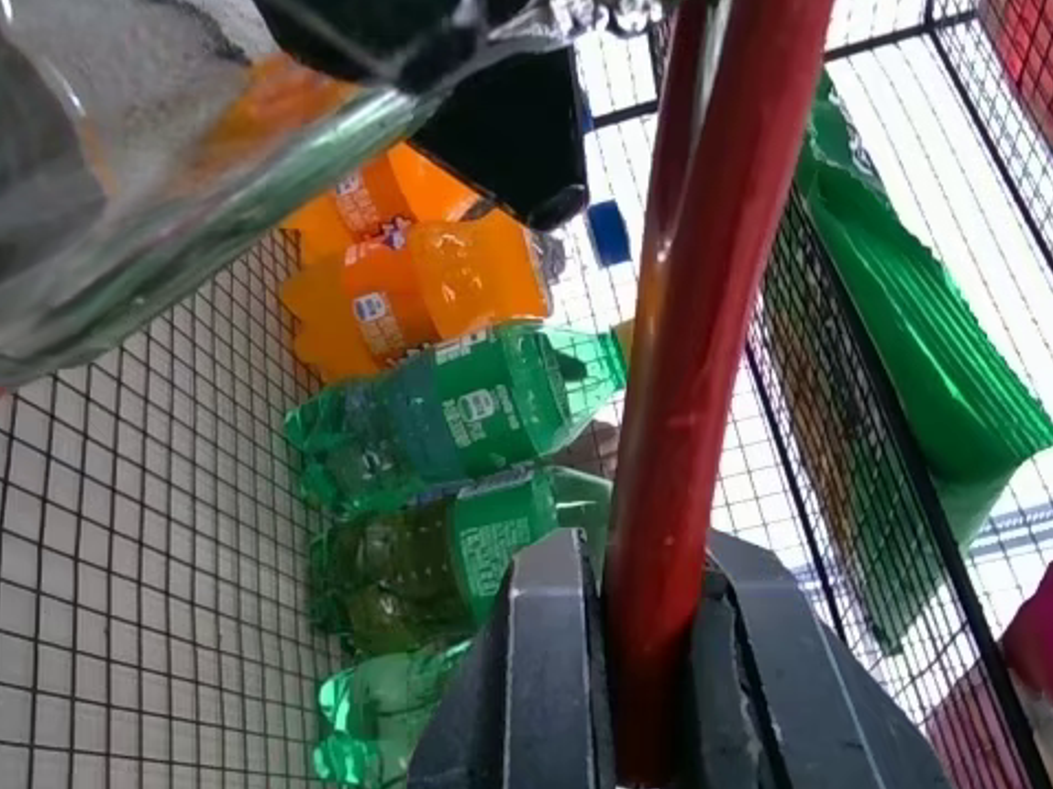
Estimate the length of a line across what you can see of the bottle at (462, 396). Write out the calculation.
True size: about 5.9 cm
Edges: (446, 344), (488, 474)
Size in the image = sqrt((488 - 446)^2 + (474 - 344)^2) = 137 px
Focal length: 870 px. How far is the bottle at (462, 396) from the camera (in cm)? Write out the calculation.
Depth = focal length * true size / size in the image = 870 * 5.9 / 137 = 37.5 cm
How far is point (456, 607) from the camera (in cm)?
35.6
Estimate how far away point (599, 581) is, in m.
0.08
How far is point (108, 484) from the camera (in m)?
0.26
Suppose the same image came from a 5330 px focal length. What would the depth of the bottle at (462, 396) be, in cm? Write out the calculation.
Depth = focal length * true size / size in the image = 5330 * 5.9 / 137 = 229.5 cm
